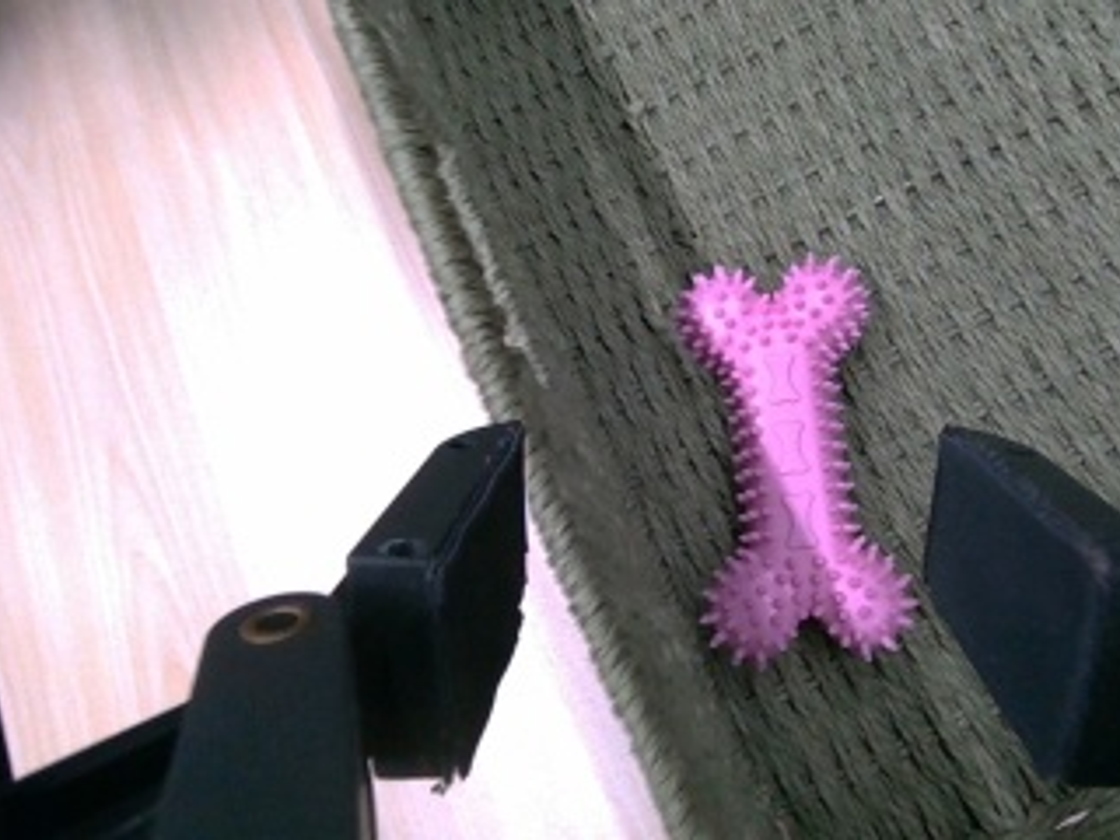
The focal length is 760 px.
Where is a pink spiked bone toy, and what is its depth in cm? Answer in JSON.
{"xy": [796, 460], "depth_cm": 21.6}
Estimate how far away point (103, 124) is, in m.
0.32
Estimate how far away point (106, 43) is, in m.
0.33
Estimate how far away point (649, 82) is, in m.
0.28
